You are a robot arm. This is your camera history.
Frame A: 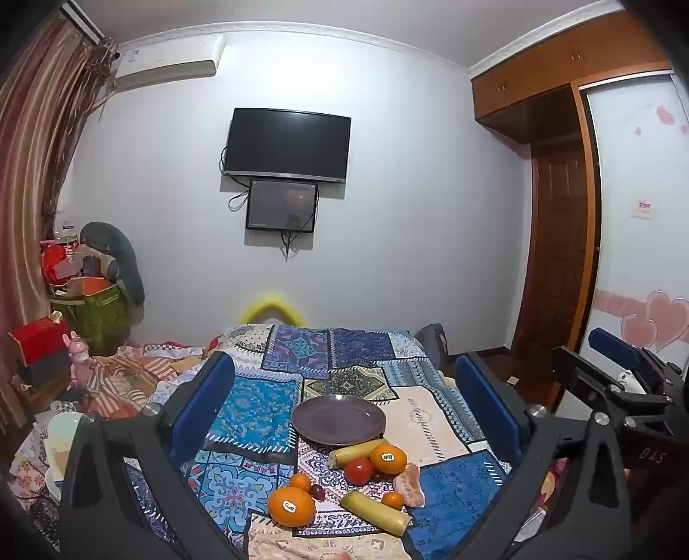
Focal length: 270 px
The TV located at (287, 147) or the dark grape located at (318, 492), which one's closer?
The dark grape.

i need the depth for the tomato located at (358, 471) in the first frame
33.9cm.

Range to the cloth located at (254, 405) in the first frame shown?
50.6cm.

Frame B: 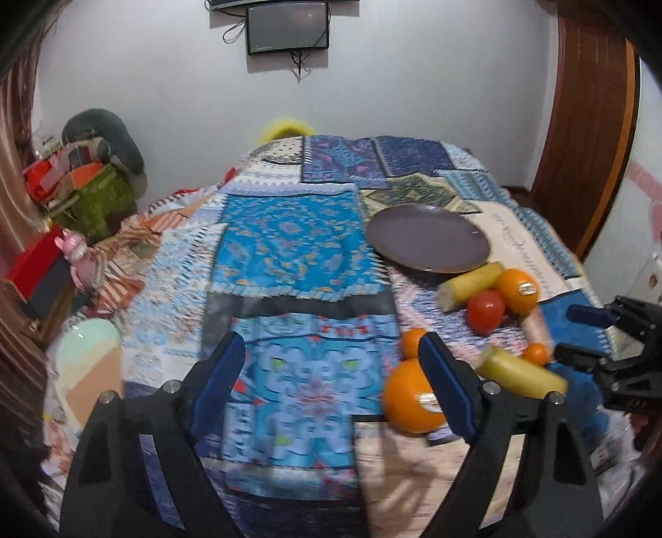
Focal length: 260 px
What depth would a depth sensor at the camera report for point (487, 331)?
24.1cm.

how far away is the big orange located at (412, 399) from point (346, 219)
29.8cm.

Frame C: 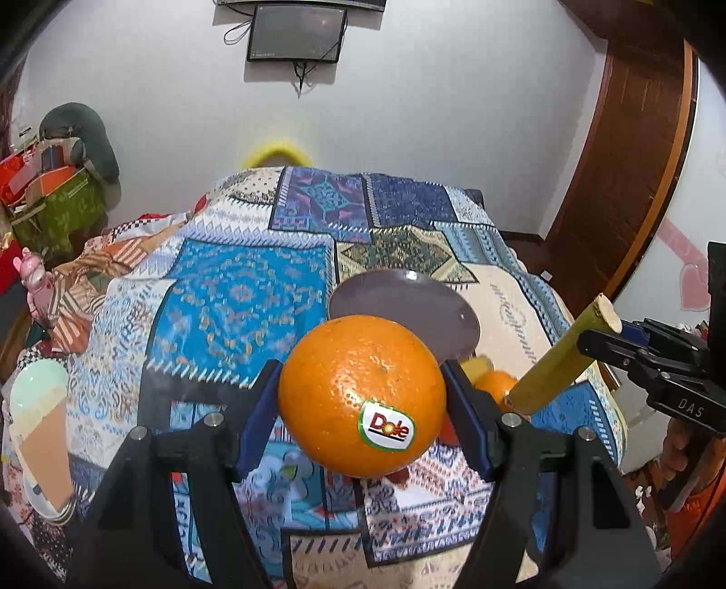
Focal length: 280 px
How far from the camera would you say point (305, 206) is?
51.2cm.

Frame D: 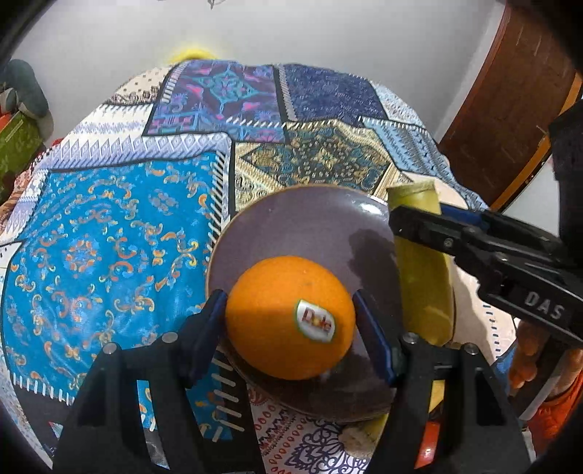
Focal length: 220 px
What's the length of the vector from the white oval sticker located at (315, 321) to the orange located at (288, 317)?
1.1cm.

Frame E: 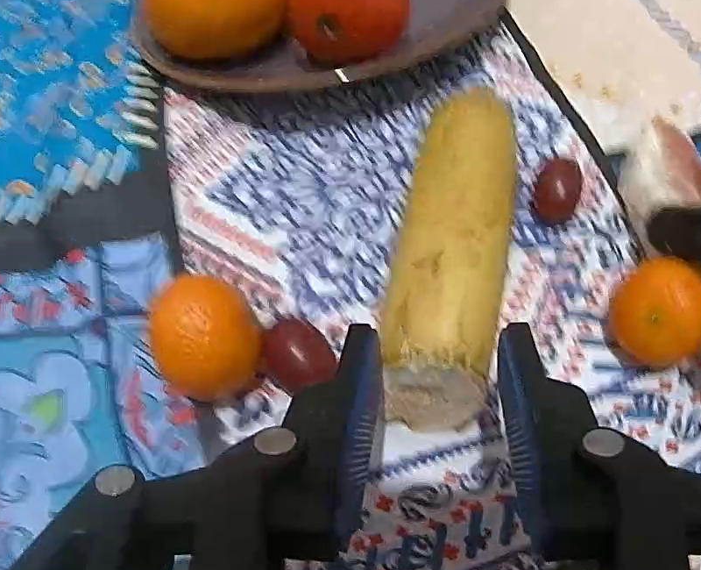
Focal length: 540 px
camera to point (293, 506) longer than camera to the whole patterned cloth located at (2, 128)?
Nope.

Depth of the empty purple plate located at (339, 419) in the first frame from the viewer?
50.5cm.

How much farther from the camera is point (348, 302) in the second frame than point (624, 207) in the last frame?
10.2cm.

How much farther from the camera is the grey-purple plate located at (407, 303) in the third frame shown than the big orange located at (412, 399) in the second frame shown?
21.8cm.

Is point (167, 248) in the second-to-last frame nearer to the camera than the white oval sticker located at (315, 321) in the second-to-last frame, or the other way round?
The white oval sticker located at (315, 321) in the second-to-last frame.

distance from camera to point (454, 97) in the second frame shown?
120.9cm.

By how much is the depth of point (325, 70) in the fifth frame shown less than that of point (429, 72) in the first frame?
133.8cm.

